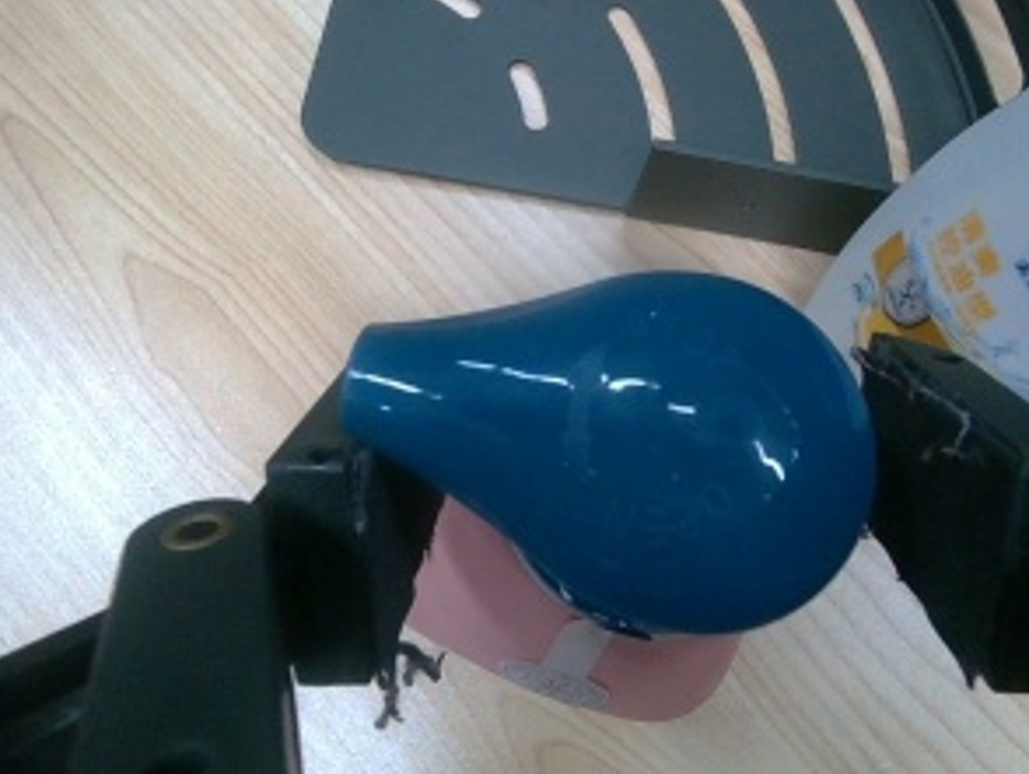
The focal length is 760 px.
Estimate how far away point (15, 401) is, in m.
0.199
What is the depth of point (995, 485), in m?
0.072
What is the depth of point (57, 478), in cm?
19.6
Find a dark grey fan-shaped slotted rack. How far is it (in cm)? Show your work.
Pixel: (470, 12)
Opposite edges: (309, 92), (992, 92)
Span in the image = 992 - 309 = 683 px
Real span ≈ 22.2 cm
Depth = focal length * real span / span in the image = 760 * 22.2 / 683 = 24.7 cm
